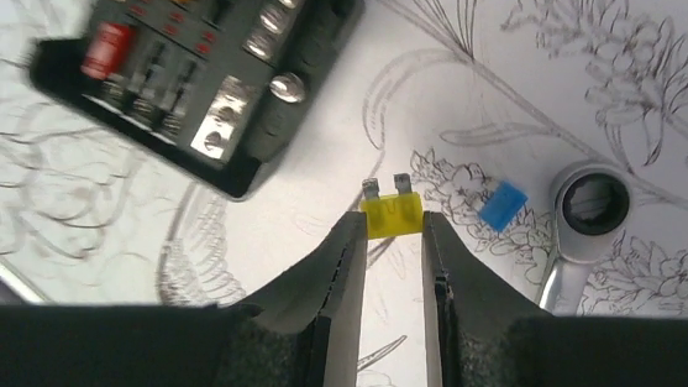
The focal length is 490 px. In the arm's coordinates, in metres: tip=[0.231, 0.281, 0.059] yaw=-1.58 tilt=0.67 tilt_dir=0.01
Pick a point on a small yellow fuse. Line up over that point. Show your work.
Small yellow fuse: pixel (394, 216)
Going straight down, the gripper lands at: (380, 223)
Gap right in the picture: about 0.005 m
Gap up in the picture: about 0.003 m
Picture right, in the arm's axes = (cos(yaw), sin(yaw)) = (cos(-1.58), sin(-1.58)) = (-0.009, -1.000)
Picture up, in the arm's axes = (-sin(yaw), cos(yaw)) = (1.000, -0.009)
Move = gap right * picture right + gap up * picture up = 0.005 * (-0.009, -1.000) + 0.003 * (1.000, -0.009) = (0.003, -0.005) m
New position = tip + move = (0.231, 0.281) + (0.003, -0.005) = (0.234, 0.276) m
Length of the move = sqrt(0.003^2 + (-0.005)^2) = 0.006 m
Already lined up (within 0.02 m)? 0.006 < 0.02, so yes
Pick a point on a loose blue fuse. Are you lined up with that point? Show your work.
Loose blue fuse: pixel (502, 204)
Going straight down, the gripper lands at: (380, 223)
Gap right in the picture: about 0.047 m
Gap up in the picture: about -0.009 m (measured in the arm's xy plane; from this camera angle, the point appears above the landing spot)
Picture right, in the arm's axes = (cos(yaw), sin(yaw)) = (cos(-1.58), sin(-1.58)) = (-0.009, -1.000)
Picture up, in the arm's axes = (-sin(yaw), cos(yaw)) = (1.000, -0.009)
Move = gap right * picture right + gap up * picture up = 0.047 * (-0.009, -1.000) + (-0.009) * (1.000, -0.009) = (-0.009, -0.047) m
New position = tip + move = (0.231, 0.281) + (-0.009, -0.047) = (0.222, 0.234) m
Length of the move = sqrt((-0.009)^2 + (-0.047)^2) = 0.048 m
Lined up (within 0.02 m)? 0.048 >= 0.02, so no
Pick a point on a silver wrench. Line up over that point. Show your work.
Silver wrench: pixel (591, 202)
Going straight down, the gripper lands at: (380, 223)
Gap right in the picture: about 0.084 m
Gap up in the picture: about -0.008 m (measured in the arm's xy plane; from this camera angle, the point appears above the landing spot)
Picture right, in the arm's axes = (cos(yaw), sin(yaw)) = (cos(-1.58), sin(-1.58)) = (-0.009, -1.000)
Picture up, in the arm's axes = (-sin(yaw), cos(yaw)) = (1.000, -0.009)
Move = gap right * picture right + gap up * picture up = 0.084 * (-0.009, -1.000) + (-0.008) * (1.000, -0.009) = (-0.009, -0.084) m
New position = tip + move = (0.231, 0.281) + (-0.009, -0.084) = (0.222, 0.197) m
Length of the move = sqrt((-0.009)^2 + (-0.084)^2) = 0.084 m
Already lined up (within 0.02 m)? 0.084 >= 0.02, so no
